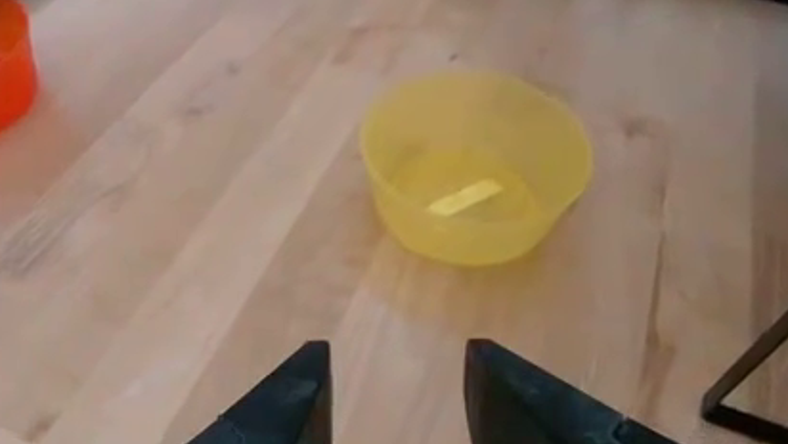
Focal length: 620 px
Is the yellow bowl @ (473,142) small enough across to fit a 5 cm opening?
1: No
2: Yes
1
